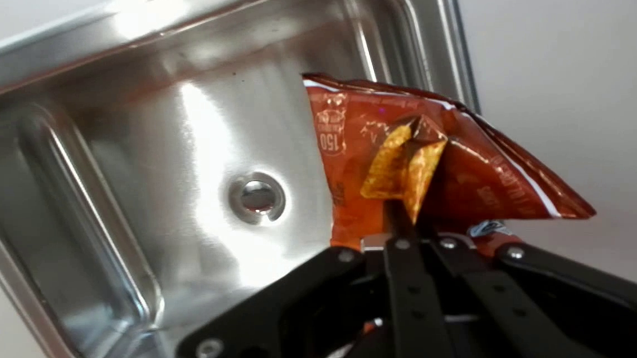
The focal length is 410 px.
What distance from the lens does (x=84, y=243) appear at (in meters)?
0.43

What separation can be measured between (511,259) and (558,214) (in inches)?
1.40

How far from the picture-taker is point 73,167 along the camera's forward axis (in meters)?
0.43

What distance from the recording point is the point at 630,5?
27.2 cm

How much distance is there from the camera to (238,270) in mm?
408

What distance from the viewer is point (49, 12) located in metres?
0.32

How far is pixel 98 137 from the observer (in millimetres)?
426

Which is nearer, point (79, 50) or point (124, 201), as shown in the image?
point (79, 50)

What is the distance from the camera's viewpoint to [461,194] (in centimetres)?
14.8

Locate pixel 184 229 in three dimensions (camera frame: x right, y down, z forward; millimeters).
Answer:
(-139, 52, 426)

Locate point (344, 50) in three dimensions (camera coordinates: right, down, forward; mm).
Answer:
(20, -99, 318)

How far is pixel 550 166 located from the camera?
1.014 feet

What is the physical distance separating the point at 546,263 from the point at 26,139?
471mm

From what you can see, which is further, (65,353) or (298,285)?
(65,353)

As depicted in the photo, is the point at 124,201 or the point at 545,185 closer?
the point at 545,185

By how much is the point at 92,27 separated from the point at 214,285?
257mm

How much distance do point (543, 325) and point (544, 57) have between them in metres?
0.26

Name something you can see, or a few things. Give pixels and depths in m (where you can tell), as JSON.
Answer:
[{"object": "sink basin", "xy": [191, 175]}, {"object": "packet", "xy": [348, 148], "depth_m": 0.157}]
